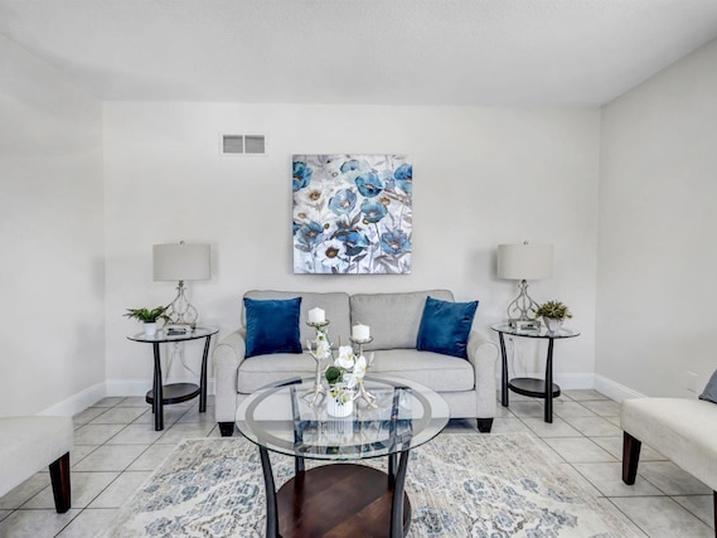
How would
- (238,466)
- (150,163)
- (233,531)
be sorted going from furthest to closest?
(150,163)
(238,466)
(233,531)

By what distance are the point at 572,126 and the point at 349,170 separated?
211 cm

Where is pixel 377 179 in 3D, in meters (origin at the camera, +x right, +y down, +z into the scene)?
(0.17, -0.80, 3.71)

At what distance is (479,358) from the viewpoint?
2.91 meters

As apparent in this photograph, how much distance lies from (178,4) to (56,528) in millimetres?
2692

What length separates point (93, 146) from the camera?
3.52 metres

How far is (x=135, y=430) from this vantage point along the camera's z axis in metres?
2.94

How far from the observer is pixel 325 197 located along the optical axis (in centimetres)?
368

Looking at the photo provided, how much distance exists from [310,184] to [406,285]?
1.25 m

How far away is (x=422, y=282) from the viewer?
3.83 metres

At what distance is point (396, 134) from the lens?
379 centimetres

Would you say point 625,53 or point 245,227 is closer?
point 625,53

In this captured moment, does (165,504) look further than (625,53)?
No

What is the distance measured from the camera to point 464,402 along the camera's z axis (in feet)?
9.55

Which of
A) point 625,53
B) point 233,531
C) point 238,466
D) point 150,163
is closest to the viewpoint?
point 233,531

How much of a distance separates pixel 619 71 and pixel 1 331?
4.61 metres

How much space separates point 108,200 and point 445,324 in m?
3.08

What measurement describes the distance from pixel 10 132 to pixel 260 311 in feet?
6.52

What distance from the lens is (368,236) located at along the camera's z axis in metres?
3.71

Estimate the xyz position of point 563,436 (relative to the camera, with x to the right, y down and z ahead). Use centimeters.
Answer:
(141, 115, 286)

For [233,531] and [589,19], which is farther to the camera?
[589,19]

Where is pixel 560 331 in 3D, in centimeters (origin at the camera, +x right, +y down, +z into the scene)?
(156, 49, 323)

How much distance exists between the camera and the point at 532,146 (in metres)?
3.85
